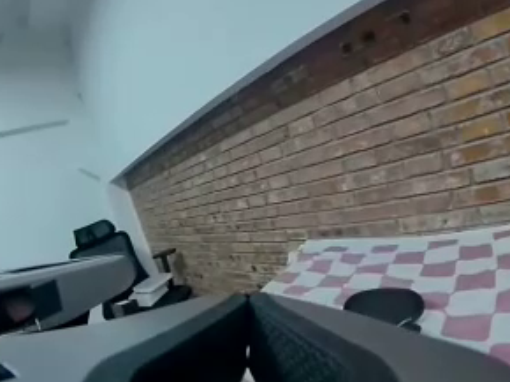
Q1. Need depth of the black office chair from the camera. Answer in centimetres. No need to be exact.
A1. 194 centimetres

